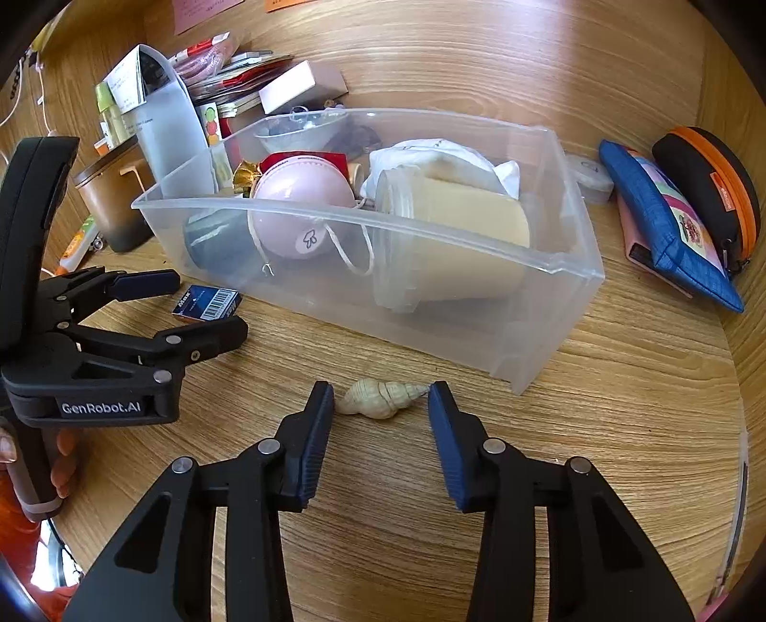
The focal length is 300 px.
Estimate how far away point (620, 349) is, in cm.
13.2
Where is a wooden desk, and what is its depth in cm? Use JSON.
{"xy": [598, 430], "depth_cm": 10.6}
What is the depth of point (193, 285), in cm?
18.0
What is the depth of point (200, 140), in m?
0.242
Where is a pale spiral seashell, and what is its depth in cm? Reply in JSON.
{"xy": [380, 398], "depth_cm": 11.9}
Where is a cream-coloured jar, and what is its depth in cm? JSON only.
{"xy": [471, 211], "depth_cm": 11.3}
